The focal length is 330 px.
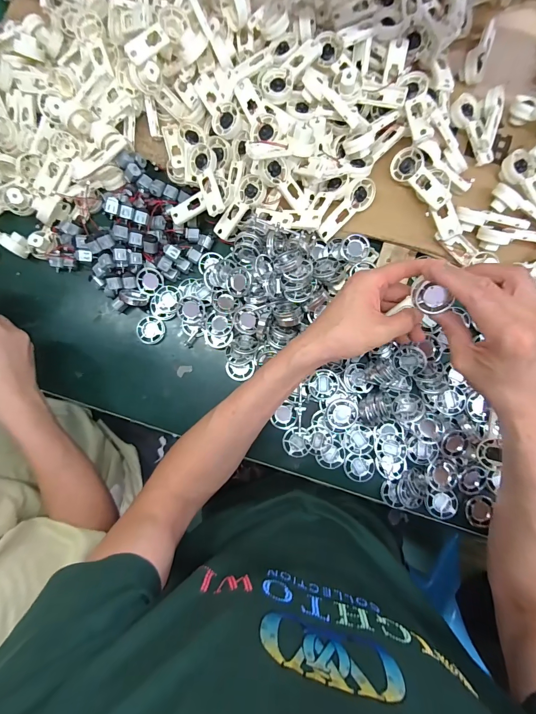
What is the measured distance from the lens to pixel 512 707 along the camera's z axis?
0.26 metres

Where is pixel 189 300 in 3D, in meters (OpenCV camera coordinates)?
(-0.111, -0.079, 0.465)

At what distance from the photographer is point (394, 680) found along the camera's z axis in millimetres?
226

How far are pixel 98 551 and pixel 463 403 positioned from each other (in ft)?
1.49

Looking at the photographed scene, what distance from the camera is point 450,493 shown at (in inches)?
17.12

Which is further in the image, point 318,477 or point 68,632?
point 318,477

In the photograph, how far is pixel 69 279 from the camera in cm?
49.7

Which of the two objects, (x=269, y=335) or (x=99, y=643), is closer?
(x=99, y=643)

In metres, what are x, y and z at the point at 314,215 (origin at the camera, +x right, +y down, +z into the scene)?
(0.061, -0.184, 0.433)

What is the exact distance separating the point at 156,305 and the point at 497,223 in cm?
46.8

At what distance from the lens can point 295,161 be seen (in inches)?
17.32

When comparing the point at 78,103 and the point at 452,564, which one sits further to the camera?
the point at 452,564

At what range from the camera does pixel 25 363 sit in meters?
0.39

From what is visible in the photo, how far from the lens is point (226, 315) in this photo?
18.22 inches

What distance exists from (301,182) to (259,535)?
0.46m

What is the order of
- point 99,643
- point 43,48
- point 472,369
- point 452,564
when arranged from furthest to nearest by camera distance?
1. point 452,564
2. point 43,48
3. point 472,369
4. point 99,643

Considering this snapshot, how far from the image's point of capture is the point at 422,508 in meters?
0.43

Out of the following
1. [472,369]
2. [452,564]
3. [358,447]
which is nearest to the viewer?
[472,369]

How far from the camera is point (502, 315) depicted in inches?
10.92

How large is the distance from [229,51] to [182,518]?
0.59 m

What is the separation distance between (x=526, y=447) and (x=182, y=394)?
398 millimetres

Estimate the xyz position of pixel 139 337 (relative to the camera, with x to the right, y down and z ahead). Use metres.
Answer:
(-0.190, -0.029, 0.483)

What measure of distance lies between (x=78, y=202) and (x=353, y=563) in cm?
62.1
